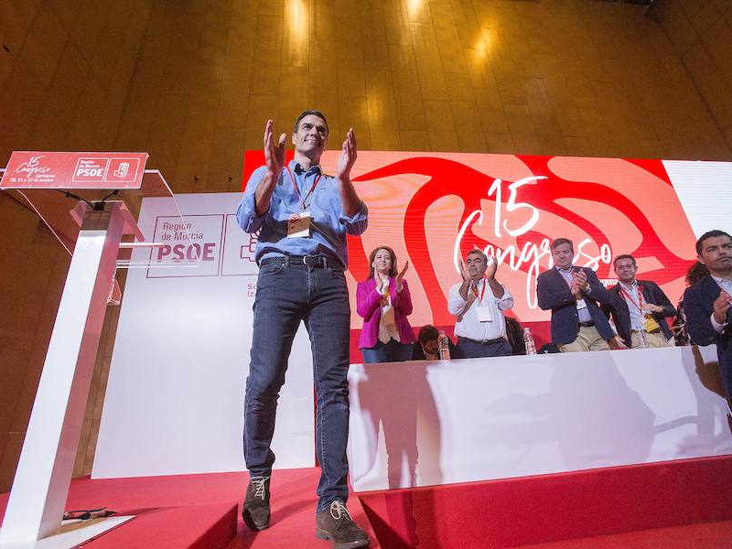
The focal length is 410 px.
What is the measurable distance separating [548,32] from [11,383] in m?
6.12

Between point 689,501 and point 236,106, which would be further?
point 236,106

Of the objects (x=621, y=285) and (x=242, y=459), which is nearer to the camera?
(x=242, y=459)

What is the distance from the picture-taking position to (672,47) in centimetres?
520

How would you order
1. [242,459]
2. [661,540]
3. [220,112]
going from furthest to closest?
[220,112]
[242,459]
[661,540]

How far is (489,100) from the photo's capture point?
440cm

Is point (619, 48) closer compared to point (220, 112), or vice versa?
point (220, 112)

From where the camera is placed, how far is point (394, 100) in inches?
167

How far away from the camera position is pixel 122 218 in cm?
116

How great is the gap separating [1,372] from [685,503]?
124 inches

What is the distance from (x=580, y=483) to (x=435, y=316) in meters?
1.85

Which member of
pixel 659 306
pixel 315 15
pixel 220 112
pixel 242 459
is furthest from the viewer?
pixel 315 15

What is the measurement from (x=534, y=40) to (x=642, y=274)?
3.13m

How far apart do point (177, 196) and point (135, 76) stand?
1666 mm

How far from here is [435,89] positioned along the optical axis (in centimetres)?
436

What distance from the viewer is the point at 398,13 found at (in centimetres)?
484

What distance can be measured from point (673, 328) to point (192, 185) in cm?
404

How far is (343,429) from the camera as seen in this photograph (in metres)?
1.12

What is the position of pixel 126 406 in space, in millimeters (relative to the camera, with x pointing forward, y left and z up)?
(2695, 1554, -859)

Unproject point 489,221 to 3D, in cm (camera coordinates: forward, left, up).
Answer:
(360, -107, 46)

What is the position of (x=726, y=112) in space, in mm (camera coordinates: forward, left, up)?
(4566, -3963, 1788)

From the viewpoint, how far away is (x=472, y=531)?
4.39 feet

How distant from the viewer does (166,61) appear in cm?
420
